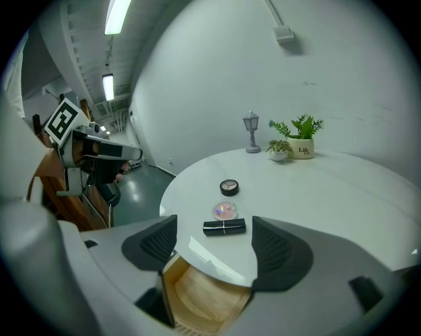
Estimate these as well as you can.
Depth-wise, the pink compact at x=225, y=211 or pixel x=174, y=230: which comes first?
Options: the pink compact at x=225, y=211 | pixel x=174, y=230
pixel x=174, y=230
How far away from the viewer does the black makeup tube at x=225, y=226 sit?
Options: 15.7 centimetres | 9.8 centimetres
15.7 centimetres
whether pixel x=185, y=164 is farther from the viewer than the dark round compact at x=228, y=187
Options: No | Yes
Yes
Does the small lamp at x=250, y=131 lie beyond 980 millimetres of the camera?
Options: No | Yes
No
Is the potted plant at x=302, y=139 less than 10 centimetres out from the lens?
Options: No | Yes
No
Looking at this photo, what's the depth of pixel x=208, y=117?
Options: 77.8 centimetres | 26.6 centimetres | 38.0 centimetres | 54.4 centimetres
77.8 centimetres
